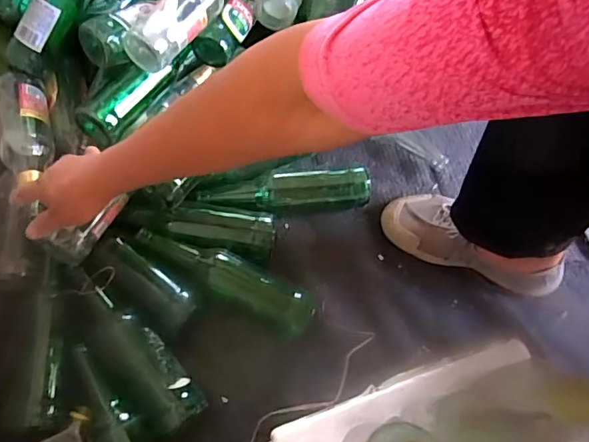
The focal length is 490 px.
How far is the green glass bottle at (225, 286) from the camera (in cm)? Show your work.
Opposite edges: (142, 229), (310, 321)
Actual size ≈ 27.1 cm
Size in pixels = √((310 − 142)² + (321 − 229)²) = 192 px
Depth = focal length × actual size / size in pixels = 490 × 27.1 / 192 = 69.2 cm
